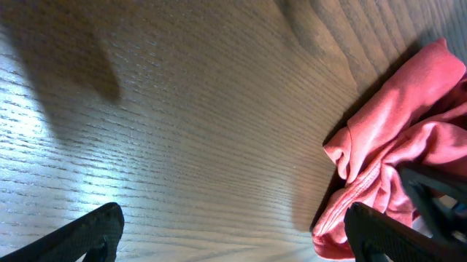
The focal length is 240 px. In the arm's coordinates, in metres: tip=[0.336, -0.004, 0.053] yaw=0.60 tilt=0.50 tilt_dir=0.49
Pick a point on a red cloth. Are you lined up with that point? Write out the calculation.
Red cloth: pixel (407, 127)
Going straight down, the gripper lands at: (182, 139)
Error right in the picture ≈ 0.187 m
Error up in the picture ≈ -0.020 m (as if seen from straight overhead; perspective puts the point's pixel above the landing spot)
Picture right, in the arm's axes = (cos(yaw), sin(yaw)) = (cos(0.60), sin(0.60)) = (0.825, 0.565)
Picture up, in the arm's axes = (-sin(yaw), cos(yaw)) = (-0.565, 0.825)
Move = error right * picture right + error up * picture up = 0.187 * (0.825, 0.565) + (-0.020) * (-0.565, 0.825) = (0.166, 0.089) m
Goal = tip + move = (0.336, -0.004) + (0.166, 0.089) = (0.502, 0.085) m
Length of the move = sqrt(0.166^2 + 0.089^2) = 0.188 m
Lined up (within 0.02 m)? 0.188 >= 0.02, so no
